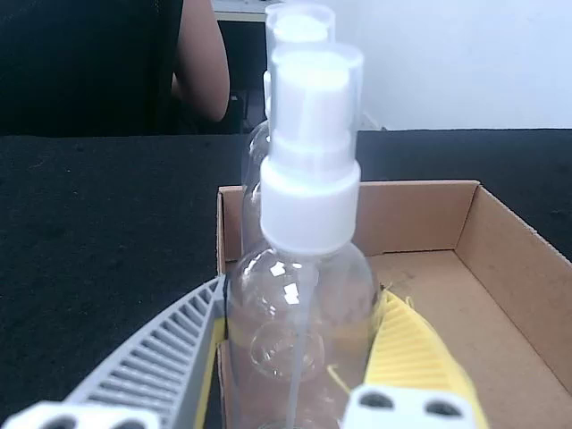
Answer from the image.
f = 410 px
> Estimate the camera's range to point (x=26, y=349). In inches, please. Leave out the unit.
7.9
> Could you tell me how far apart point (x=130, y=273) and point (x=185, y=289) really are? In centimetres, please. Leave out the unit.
3.7
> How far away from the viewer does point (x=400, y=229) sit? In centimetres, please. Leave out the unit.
27.4
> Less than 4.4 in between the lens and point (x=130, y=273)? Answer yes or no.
No
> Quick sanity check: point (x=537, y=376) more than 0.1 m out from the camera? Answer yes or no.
Yes
